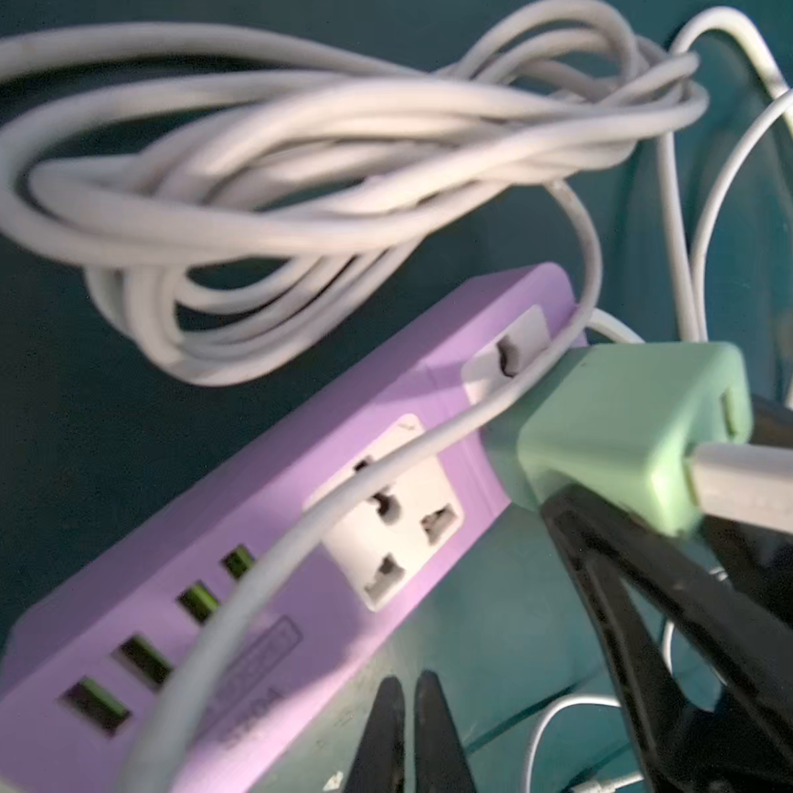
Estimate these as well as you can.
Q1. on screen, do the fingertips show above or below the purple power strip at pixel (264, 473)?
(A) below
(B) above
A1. (A) below

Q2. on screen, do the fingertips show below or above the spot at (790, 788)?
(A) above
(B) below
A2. (A) above

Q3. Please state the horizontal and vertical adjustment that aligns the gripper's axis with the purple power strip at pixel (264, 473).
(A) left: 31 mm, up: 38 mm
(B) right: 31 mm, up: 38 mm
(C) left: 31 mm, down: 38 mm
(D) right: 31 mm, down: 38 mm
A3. (A) left: 31 mm, up: 38 mm

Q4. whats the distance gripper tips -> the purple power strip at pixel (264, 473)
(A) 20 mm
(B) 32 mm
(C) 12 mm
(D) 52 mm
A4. (D) 52 mm

